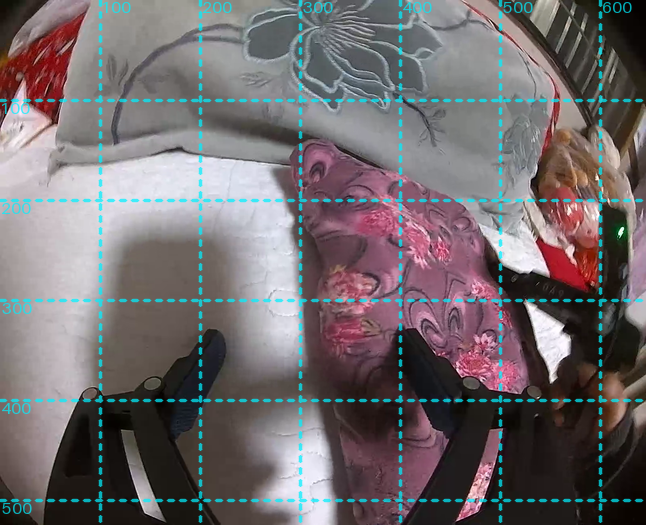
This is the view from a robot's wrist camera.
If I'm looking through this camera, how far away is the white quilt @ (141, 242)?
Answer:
141mm
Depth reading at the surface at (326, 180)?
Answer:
172mm
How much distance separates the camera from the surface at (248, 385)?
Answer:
120mm
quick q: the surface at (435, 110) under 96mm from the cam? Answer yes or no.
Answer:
No
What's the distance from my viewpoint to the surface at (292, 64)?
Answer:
160mm
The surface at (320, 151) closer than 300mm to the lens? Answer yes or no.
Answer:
Yes
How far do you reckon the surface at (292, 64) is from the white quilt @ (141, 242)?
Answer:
184mm
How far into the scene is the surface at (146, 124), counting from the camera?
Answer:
167mm
